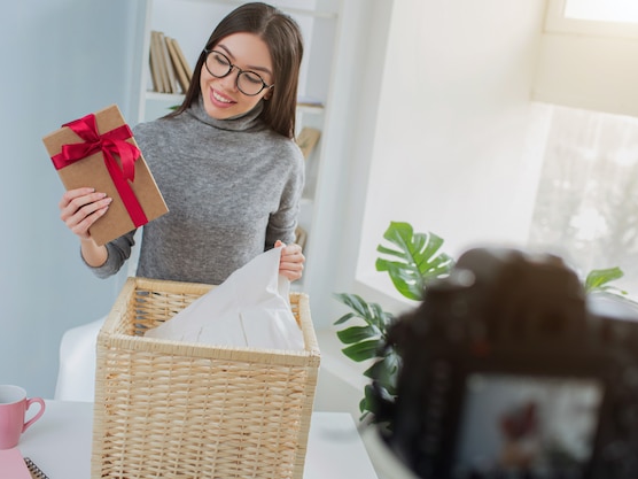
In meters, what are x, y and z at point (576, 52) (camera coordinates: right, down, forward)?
(0.87, -0.63, 2.47)

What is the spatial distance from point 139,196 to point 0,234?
3.84 feet

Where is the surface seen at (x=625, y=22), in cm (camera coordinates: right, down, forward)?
(96, -68, 229)

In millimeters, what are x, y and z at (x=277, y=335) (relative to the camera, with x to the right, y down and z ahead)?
(-59, 136, 1026)

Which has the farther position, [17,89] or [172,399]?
[17,89]

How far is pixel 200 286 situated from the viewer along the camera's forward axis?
1.22 meters

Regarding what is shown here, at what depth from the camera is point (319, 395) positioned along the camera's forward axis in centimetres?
254

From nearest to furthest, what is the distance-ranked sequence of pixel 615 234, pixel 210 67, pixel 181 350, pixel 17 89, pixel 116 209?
1. pixel 181 350
2. pixel 116 209
3. pixel 210 67
4. pixel 17 89
5. pixel 615 234

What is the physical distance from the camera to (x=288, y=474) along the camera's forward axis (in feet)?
3.29

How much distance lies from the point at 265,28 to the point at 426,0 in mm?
1324

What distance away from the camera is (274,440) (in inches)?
38.8

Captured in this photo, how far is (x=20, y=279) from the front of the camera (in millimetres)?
2139

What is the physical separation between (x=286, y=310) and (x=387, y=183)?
1.57 metres

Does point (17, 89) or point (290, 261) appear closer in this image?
point (290, 261)

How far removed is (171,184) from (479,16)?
1587 millimetres

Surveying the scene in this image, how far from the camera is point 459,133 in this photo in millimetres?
2641

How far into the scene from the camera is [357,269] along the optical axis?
104 inches

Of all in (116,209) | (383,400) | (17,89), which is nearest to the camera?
(383,400)

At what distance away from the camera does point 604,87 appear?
239cm

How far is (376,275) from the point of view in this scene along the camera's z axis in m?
2.68

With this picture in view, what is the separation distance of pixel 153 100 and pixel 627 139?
164 cm

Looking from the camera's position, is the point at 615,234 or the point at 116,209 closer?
the point at 116,209

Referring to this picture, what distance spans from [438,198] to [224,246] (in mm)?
1407
